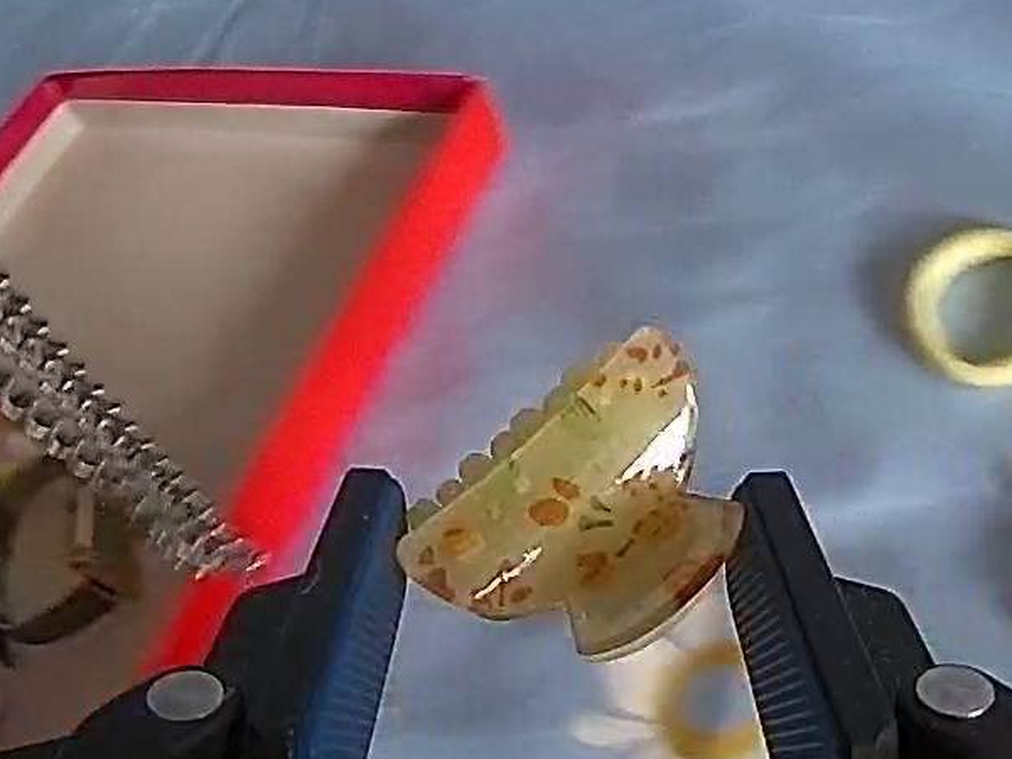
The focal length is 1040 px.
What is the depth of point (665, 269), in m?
0.255
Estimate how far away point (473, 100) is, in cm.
28.6
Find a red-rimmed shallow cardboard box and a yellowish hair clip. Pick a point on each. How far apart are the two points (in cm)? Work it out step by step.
Red-rimmed shallow cardboard box: at (231, 240), depth ≈ 31.8 cm
Yellowish hair clip: at (579, 515), depth ≈ 11.7 cm
Difference across the image ≈ 11.0 cm
Depth difference = 31.8 − 11.7 = 20.1 cm
Distance = √(difference across the image² + depth difference²) = √(11.0² + 20.1²) = 22.9 cm
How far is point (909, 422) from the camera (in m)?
0.204
